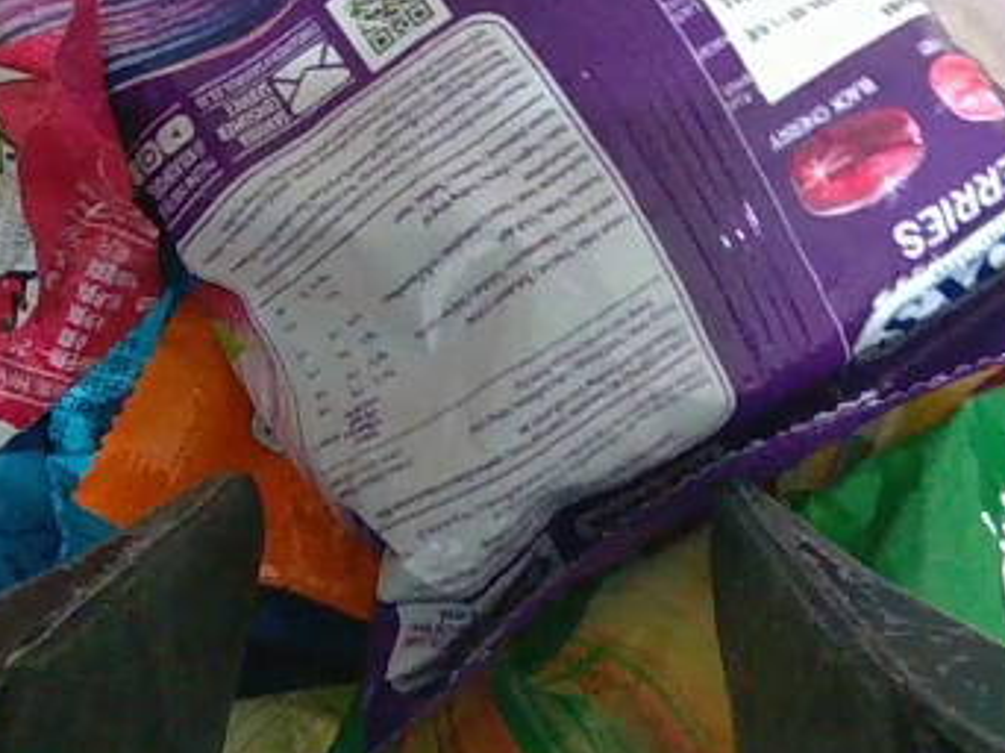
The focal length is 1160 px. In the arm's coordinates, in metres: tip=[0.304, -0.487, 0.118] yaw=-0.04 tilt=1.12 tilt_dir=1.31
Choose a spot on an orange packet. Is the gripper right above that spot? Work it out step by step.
Orange packet: at (183, 430)
Where the gripper would land: (538, 517)
Gap right in the image ≈ -0.042 m
Gap up in the image ≈ 0.012 m
Image right, in the arm's axes = (cos(yaw), sin(yaw)) = (cos(-0.04), sin(-0.04)) = (0.999, -0.040)
Image up, in the arm's axes = (-sin(yaw), cos(yaw)) = (0.040, 0.999)
Move = gap right · image right + gap up · image up = -0.042 · (0.999, -0.040) + 0.012 · (0.040, 0.999) = (-0.041, 0.014) m
Target = tip + move = (0.304, -0.487) + (-0.041, 0.014) = (0.263, -0.473) m
Length of the move = √((-0.041)² + 0.014²) = 0.043 m
Lined up (within 0.02 m)? 0.043 ≥ 0.02, so no
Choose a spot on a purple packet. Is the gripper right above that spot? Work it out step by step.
Purple packet: at (580, 166)
Where the gripper would land: (538, 517)
Gap right in the image ≈ -0.006 m, ignoring height (the point only appears right of the landing spot because of the viewpoint)
Gap up in the image ≈ 0.038 m
Image right, in the arm's axes = (cos(yaw), sin(yaw)) = (cos(-0.04), sin(-0.04)) = (0.999, -0.040)
Image up, in the arm's axes = (-sin(yaw), cos(yaw)) = (0.040, 0.999)
Move = gap right · image right + gap up · image up = -0.006 · (0.999, -0.040) + 0.038 · (0.040, 0.999) = (-0.004, 0.038) m
Target = tip + move = (0.304, -0.487) + (-0.004, 0.038) = (0.300, -0.449) m
Length of the move = √((-0.004)² + 0.038²) = 0.038 m
Lined up (within 0.02 m)? 0.038 ≥ 0.02, so no
